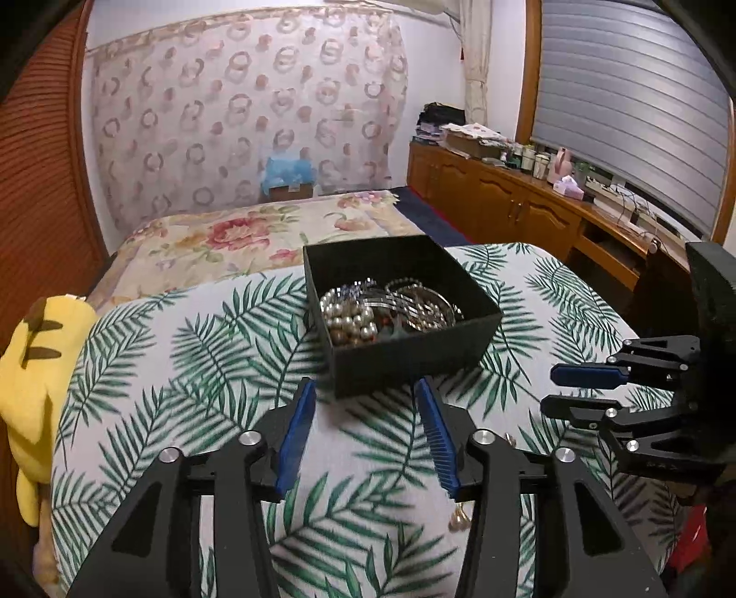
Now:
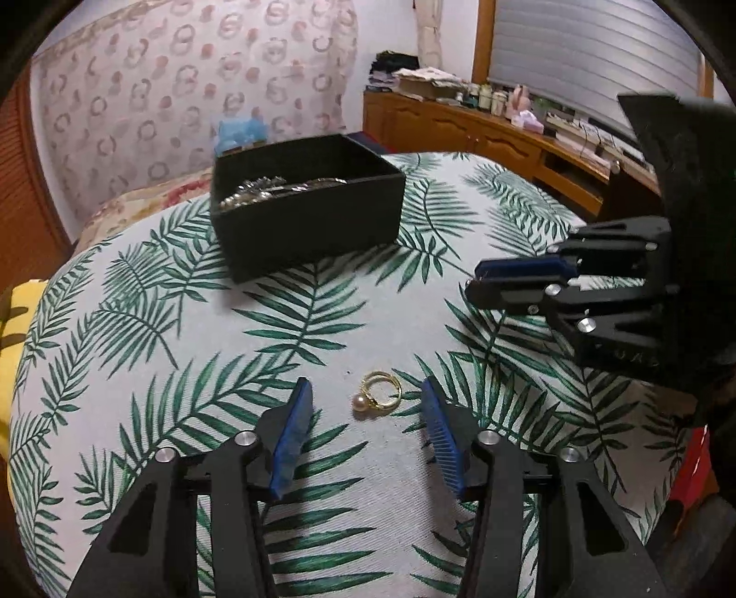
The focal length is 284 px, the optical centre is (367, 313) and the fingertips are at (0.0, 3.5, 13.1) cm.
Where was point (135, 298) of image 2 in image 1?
[217, 389]
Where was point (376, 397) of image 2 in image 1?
[468, 513]
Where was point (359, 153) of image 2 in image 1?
[450, 266]
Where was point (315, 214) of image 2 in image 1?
[424, 350]
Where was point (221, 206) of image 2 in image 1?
[321, 313]
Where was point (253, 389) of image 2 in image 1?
[366, 508]
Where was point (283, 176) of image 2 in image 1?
[375, 278]
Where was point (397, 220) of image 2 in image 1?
[486, 348]
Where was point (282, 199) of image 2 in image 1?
[401, 340]
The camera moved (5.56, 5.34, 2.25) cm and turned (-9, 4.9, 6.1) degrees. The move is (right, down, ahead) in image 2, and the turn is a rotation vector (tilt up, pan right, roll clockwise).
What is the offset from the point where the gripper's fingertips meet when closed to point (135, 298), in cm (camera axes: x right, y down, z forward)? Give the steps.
Same point in image 1: (217, 389)
Lens distortion: too large to triangulate
Depth by eye ≈ 16.6 cm
Right of the camera ≈ -18.2 cm
Down from the camera ≈ -1.1 cm
From the fingertips = (right, down, depth) − fingertips = (-18.2, -1.1, 16.6) − (0.0, 3.5, 13.1) = (-18.2, -4.6, 3.5) cm
Is that point where the fingertips would close? no
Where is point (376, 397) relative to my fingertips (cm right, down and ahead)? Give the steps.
Same point in image 1: (468, 513)
Lens distortion: too large to triangulate
Depth by eye ≈ 13.4 cm
Right of the camera = (x − centre x) × depth / focal length = (376 − 367) × 13.4 / 284 = 0.4 cm
Down from the camera = (y − centre y) × depth / focal length = (397 − 313) × 13.4 / 284 = 4.0 cm
From the fingertips = (right, down, depth) − fingertips = (0.4, 4.0, 13.4) − (0.0, 3.5, 13.1) = (0.4, 0.5, 0.3) cm
Is that point where the fingertips would close? yes
